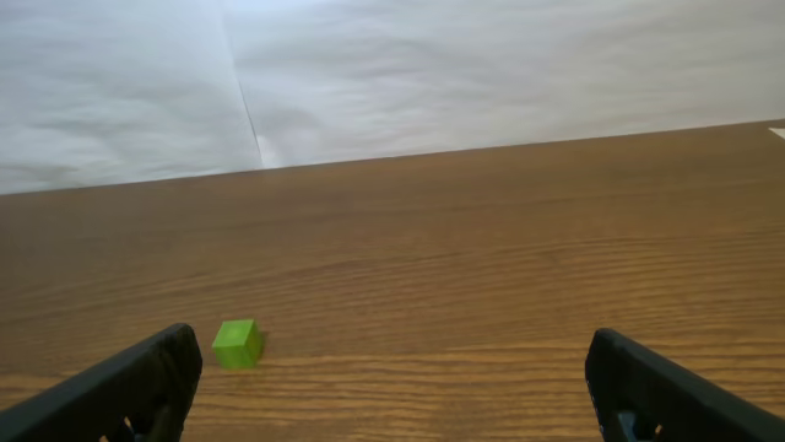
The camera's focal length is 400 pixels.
Can you estimate how wide the green cube actually is?
A: 0.040 metres B: 0.006 metres C: 0.021 metres D: 0.011 metres
A
Estimate the distance from the camera to the green cube.
A: 0.670 metres B: 0.315 metres
B
